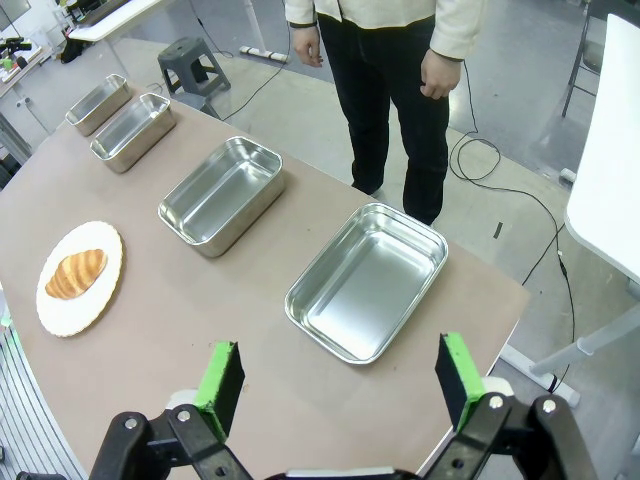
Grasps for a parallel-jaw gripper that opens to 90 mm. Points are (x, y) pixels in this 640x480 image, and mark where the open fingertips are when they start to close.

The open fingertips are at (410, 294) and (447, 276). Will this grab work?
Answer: No

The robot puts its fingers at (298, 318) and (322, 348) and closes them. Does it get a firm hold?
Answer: No

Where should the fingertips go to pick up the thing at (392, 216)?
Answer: [[315, 249], [350, 271]]

